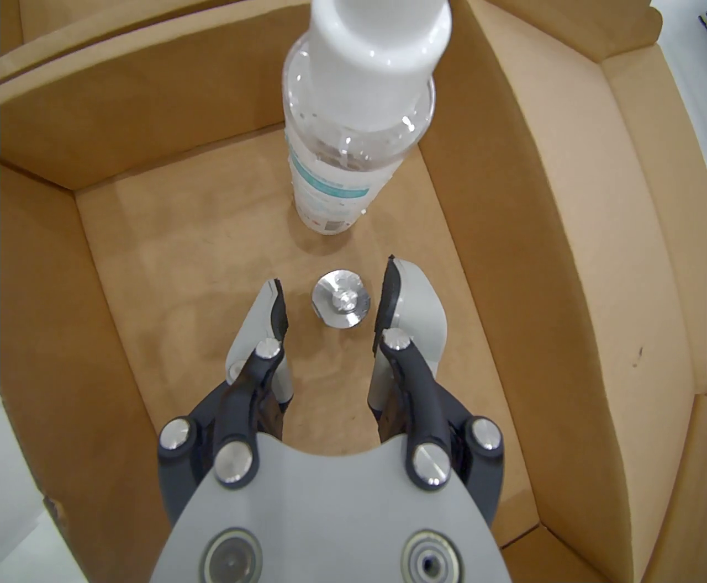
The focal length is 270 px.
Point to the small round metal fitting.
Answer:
[341, 305]

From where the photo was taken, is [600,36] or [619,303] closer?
[619,303]

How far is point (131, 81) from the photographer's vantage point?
97mm

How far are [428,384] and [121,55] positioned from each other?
152 mm

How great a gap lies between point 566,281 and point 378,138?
0.347 ft

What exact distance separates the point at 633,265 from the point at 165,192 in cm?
27.4

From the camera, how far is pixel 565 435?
133 millimetres

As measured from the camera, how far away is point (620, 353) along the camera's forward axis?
0.377 feet

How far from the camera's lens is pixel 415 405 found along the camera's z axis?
0.069m

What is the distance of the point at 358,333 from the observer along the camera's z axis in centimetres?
15.9

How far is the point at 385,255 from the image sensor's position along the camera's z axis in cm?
16.3

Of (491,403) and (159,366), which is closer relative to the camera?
(159,366)

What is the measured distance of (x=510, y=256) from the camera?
0.435 feet

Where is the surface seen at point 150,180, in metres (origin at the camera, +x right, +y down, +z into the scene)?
(-0.112, -0.056, 0.146)

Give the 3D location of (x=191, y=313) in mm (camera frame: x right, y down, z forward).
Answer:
(-88, 19, 147)

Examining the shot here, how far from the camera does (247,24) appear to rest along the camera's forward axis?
93mm

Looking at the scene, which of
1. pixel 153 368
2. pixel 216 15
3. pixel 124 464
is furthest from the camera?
pixel 153 368

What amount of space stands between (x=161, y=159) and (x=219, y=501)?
0.166 metres

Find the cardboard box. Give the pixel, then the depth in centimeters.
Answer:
[525, 232], 12.1 centimeters
